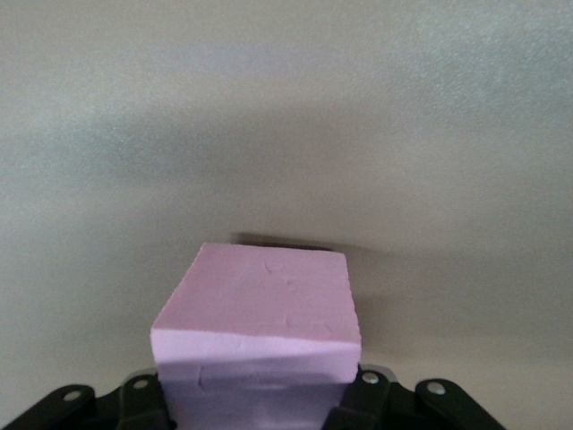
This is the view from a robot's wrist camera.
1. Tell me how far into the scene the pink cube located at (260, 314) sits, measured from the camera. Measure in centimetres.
Approx. 10.4 cm.
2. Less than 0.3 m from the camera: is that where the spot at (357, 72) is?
Yes.
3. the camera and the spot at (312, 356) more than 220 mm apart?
No.
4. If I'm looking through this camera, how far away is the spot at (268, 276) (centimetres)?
Approx. 12.5 cm.
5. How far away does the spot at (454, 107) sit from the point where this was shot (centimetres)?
Approx. 13.7 cm.
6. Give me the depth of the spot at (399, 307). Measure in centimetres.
Approx. 16.8 cm.
